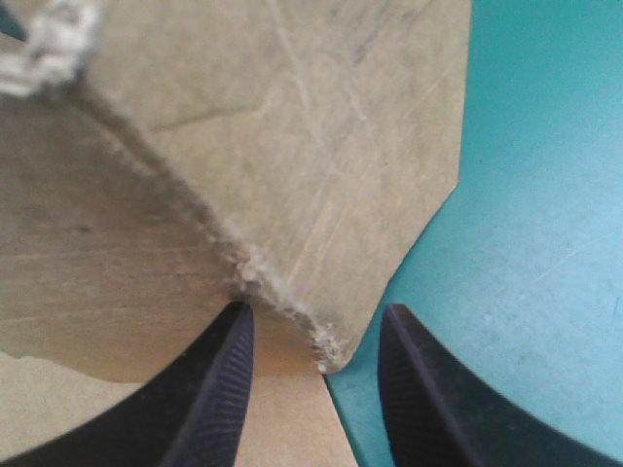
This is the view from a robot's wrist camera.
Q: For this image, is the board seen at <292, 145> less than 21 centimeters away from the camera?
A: yes
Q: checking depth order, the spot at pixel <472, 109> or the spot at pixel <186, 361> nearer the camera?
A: the spot at pixel <186, 361>
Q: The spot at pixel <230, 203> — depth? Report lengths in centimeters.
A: 9.6 centimeters
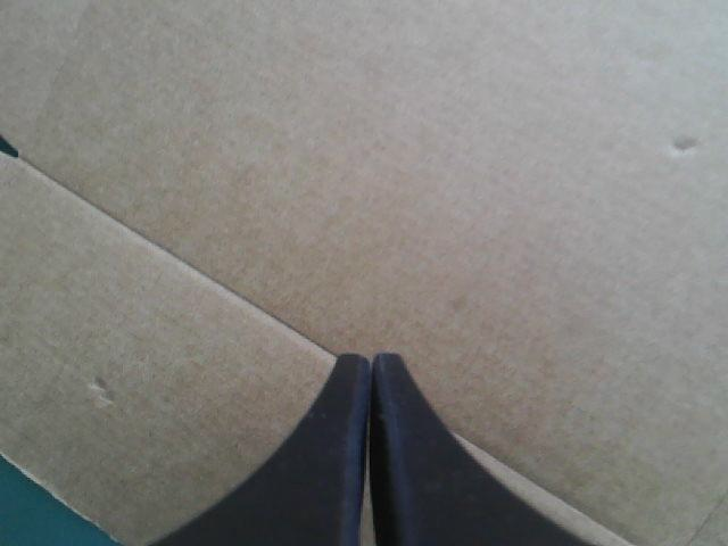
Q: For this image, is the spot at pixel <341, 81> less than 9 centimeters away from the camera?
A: no
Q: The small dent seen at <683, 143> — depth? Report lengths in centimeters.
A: 18.6 centimeters
